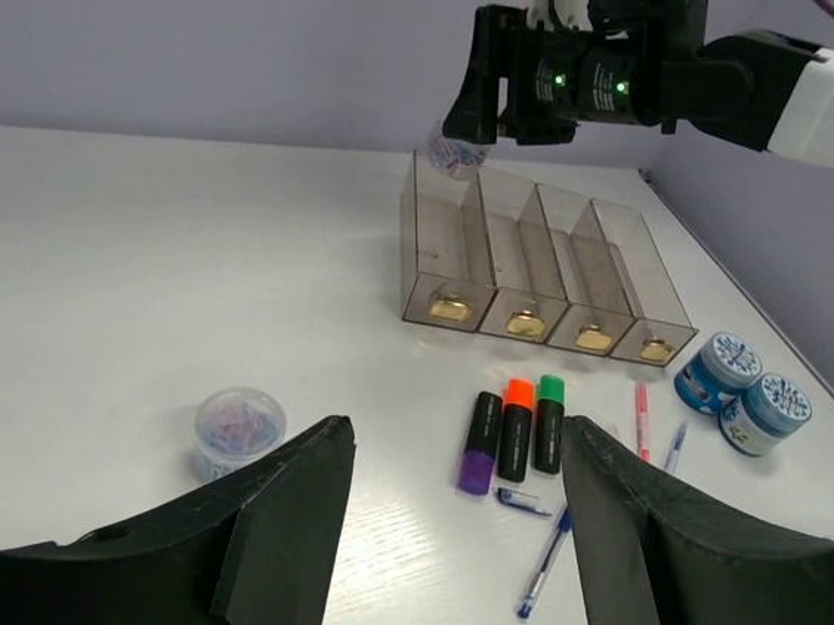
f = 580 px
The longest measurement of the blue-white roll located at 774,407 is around nine centimetres.
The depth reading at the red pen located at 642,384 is sixty-three centimetres.
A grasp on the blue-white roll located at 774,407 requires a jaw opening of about six centimetres.
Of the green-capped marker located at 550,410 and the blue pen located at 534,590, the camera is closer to the blue pen.
